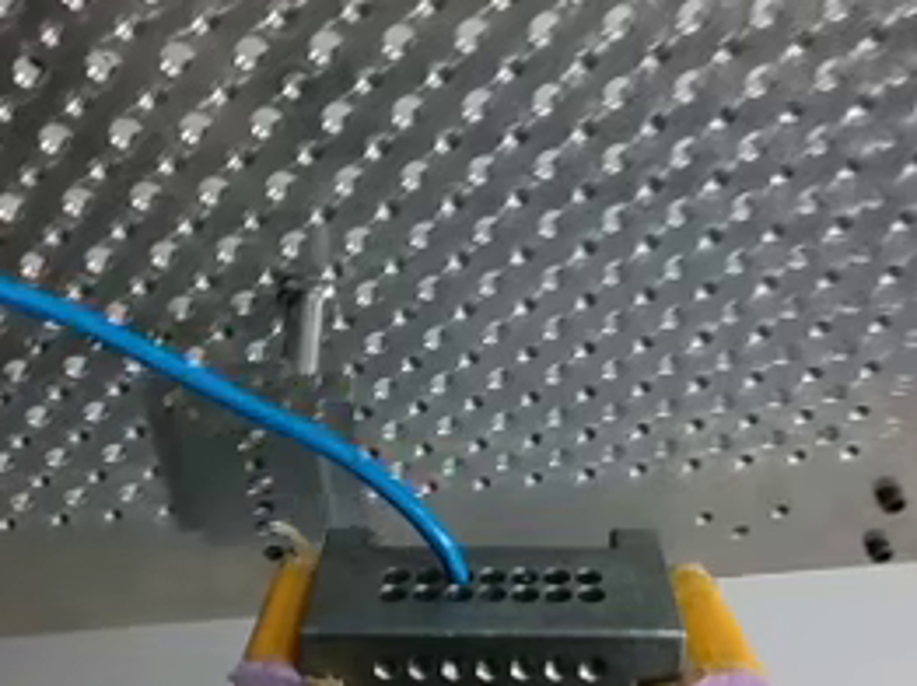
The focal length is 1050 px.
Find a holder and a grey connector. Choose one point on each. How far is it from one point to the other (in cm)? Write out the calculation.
Holder: at (208, 463), depth ≈ 37.7 cm
Grey connector: at (495, 642), depth ≈ 11.4 cm
Gap in the image plane ≈ 10.0 cm
Depth gap = 37.7 − 11.4 = 26.3 cm
Straight-line distance = √(gap in the image plane² + depth gap²) = √(10.0² + 26.3²) = 28.1 cm
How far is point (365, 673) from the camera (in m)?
0.117
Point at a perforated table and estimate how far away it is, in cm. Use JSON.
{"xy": [715, 253], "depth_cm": 32.8}
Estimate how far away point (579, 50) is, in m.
0.284
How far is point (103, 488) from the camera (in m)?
0.382
